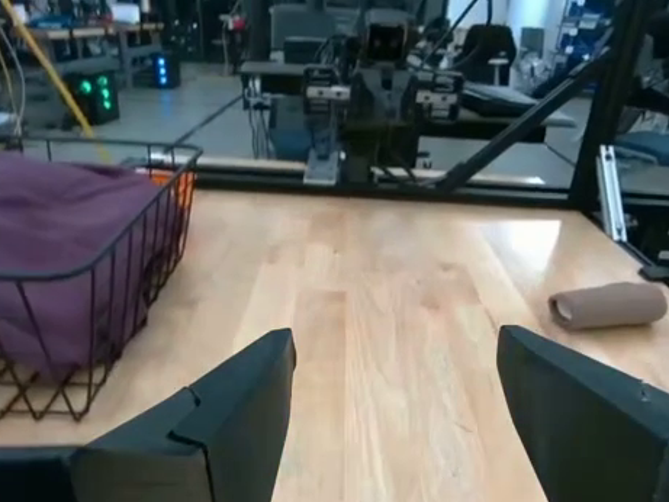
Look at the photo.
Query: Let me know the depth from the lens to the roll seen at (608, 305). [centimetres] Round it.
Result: 43
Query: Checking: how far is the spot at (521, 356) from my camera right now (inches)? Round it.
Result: 4
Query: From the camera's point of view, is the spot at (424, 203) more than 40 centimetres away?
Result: yes
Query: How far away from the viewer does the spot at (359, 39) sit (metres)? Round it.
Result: 0.55
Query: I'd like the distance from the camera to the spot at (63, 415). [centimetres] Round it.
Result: 32
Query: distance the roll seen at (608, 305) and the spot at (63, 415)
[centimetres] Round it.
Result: 45
